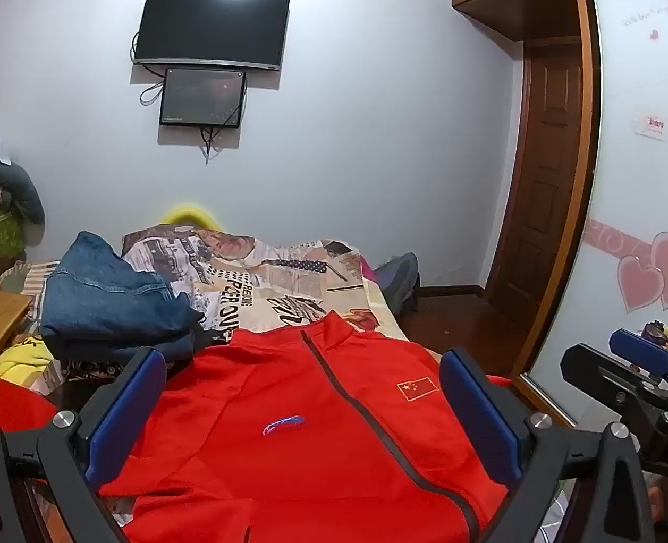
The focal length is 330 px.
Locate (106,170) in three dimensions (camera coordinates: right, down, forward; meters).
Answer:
(-1.119, -0.495, 1.272)

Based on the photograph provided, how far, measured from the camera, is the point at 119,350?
363mm

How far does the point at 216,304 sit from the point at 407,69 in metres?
1.704

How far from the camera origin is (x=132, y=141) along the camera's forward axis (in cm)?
127.0

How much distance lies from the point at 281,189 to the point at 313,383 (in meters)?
1.352

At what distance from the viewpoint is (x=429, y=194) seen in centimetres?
198.0

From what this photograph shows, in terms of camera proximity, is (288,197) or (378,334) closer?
(378,334)

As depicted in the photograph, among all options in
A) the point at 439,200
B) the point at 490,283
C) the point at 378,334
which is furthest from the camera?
the point at 490,283

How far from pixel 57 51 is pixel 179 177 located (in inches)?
40.83

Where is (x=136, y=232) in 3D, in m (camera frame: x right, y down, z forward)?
(-0.558, -0.107, 0.803)

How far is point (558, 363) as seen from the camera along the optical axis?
1.138m

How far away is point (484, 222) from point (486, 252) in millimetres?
252

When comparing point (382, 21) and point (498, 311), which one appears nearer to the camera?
point (382, 21)

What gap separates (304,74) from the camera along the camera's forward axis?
56.68 inches

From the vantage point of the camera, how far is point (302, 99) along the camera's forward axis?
1.491 m

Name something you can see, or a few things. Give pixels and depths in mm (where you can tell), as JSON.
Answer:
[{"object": "newspaper-print blanket", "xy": [270, 277], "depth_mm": 889}, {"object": "red zip-up jacket", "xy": [302, 452], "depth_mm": 333}, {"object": "wardrobe", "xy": [652, 181]}]

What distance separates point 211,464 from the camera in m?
0.301

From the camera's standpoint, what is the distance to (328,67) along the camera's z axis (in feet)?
4.800
